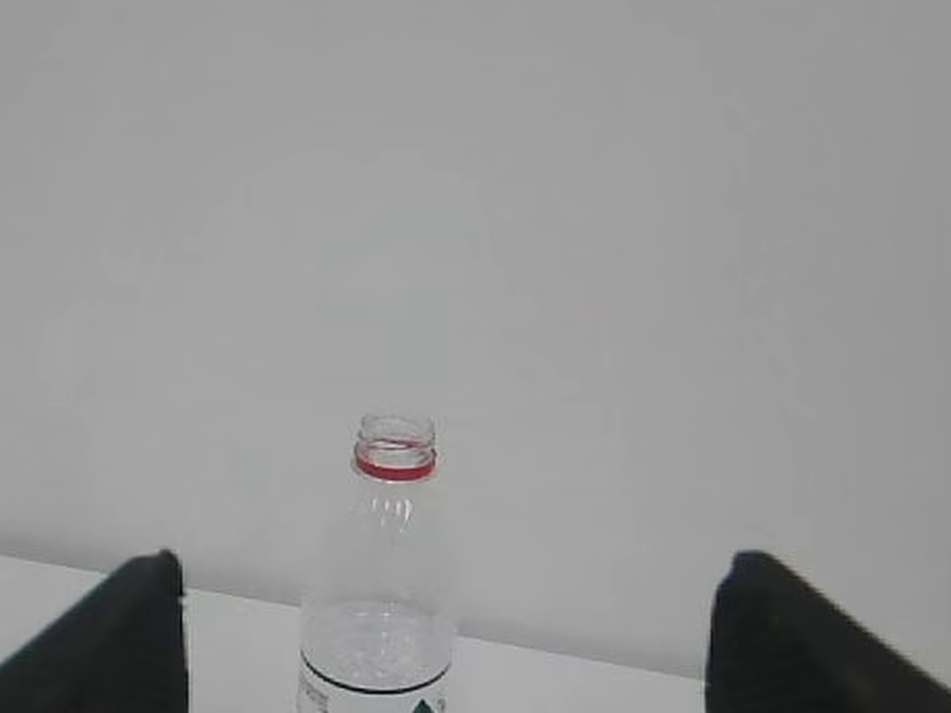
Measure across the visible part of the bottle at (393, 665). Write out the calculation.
Physical size ≈ 5.8 cm
Opposite edges: (301, 660), (447, 668)
Size in the image = √((447 − 301)² + (668 − 660)²) = 146 px
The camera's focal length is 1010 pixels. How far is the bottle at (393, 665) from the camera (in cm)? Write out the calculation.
Depth = focal length × physical size / size in the image = 1010 × 5.8 / 146 = 40.1 cm
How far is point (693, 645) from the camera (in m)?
0.640
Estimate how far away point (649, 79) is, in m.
0.520
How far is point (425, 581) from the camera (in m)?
0.397
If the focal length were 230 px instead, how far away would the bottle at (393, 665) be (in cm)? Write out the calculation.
Depth = focal length × physical size / size in the image = 230 × 5.8 / 146 = 9.1 cm
